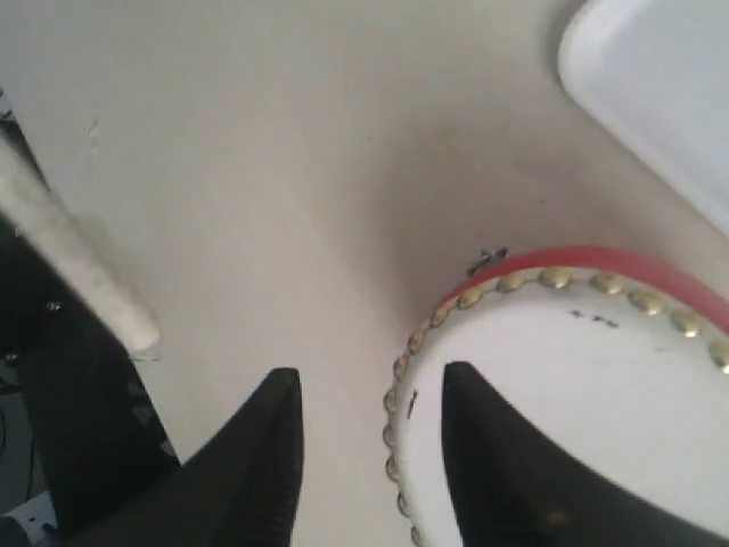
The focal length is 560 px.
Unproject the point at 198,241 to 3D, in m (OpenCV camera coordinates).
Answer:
(-0.116, -0.007, 0.397)

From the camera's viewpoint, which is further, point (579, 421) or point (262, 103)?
point (262, 103)

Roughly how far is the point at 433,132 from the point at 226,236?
0.529ft

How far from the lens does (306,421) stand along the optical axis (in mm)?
343

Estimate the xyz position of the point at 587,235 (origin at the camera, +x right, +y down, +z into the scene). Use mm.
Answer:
(108, -8, 271)

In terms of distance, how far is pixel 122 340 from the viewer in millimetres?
430

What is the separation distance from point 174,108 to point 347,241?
18.1 centimetres

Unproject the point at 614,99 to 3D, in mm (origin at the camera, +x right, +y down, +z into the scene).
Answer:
(119, -71, 267)

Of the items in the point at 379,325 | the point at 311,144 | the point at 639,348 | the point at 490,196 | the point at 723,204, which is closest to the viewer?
the point at 639,348

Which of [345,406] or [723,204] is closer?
[723,204]

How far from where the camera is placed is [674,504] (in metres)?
0.159

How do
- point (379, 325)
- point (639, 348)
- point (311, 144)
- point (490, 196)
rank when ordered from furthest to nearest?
point (311, 144), point (379, 325), point (490, 196), point (639, 348)

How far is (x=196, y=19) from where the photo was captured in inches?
16.09

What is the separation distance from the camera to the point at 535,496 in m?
0.070

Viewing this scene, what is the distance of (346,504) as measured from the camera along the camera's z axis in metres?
0.326

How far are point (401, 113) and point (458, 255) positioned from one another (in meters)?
0.089

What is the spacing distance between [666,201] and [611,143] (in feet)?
0.121

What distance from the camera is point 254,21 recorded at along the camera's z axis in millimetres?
382

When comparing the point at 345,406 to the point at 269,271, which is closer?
the point at 345,406

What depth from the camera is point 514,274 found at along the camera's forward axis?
0.612ft

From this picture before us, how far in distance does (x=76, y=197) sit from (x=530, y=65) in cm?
37.2

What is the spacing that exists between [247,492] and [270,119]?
12.73 inches

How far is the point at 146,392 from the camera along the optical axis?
0.417 metres
